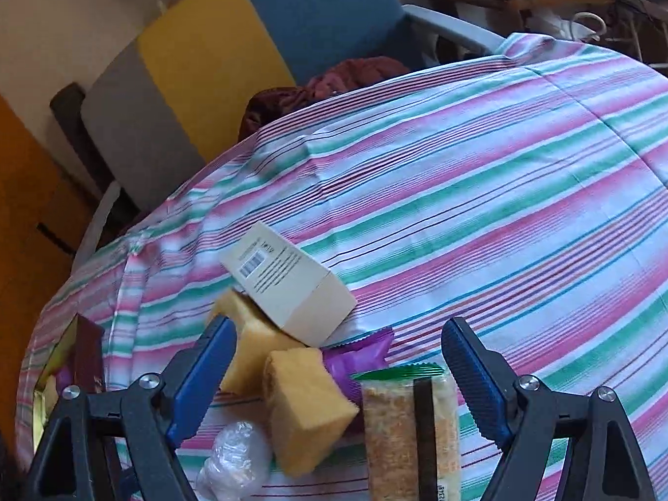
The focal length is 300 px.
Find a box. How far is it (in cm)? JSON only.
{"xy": [291, 287], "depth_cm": 19.8}
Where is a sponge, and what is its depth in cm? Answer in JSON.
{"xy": [310, 414], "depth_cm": 13.1}
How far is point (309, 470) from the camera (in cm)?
14.5
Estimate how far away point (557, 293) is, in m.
0.167
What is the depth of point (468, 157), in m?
0.271
